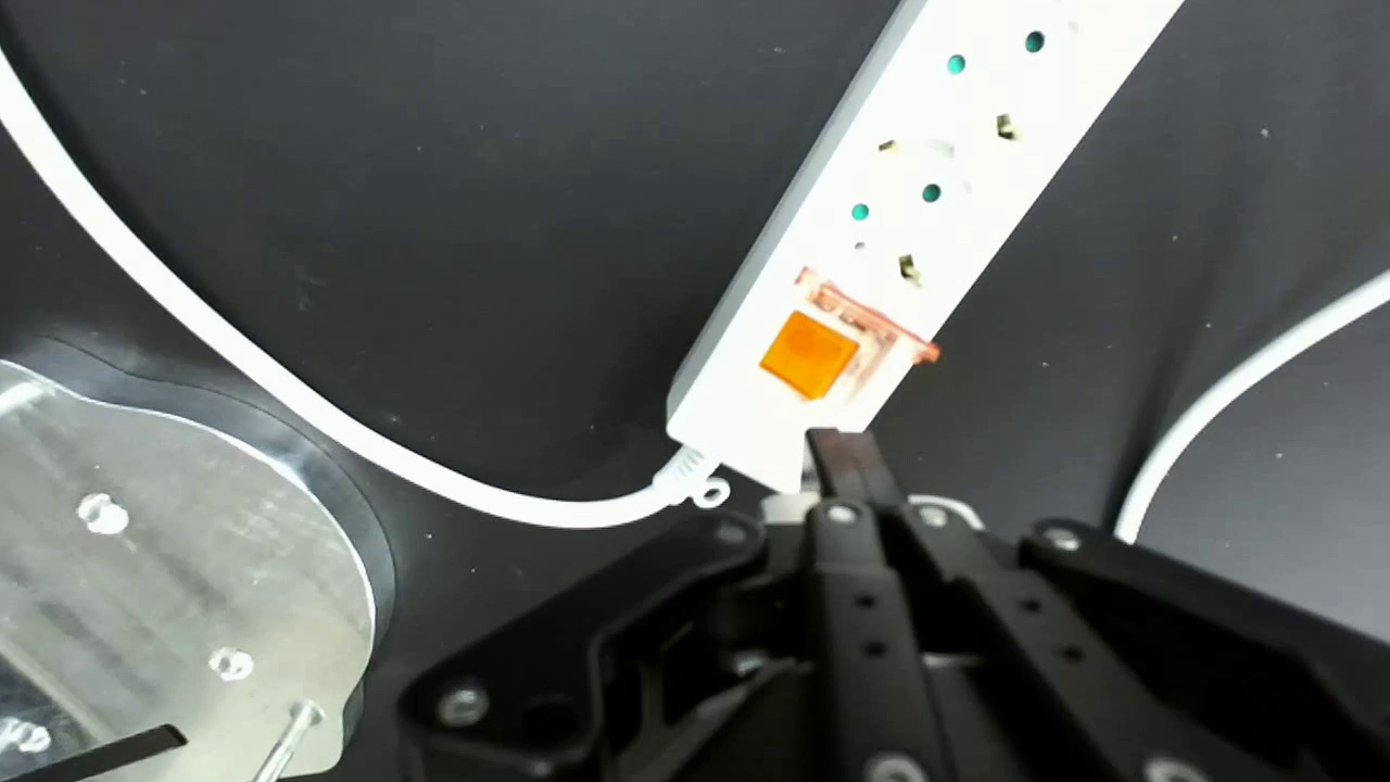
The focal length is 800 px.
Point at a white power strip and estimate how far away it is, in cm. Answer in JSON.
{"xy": [992, 74], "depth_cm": 19.6}
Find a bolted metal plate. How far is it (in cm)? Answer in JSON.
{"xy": [190, 604], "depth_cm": 28.4}
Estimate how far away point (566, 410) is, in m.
0.267
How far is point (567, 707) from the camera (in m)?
0.087
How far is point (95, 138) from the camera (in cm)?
23.6
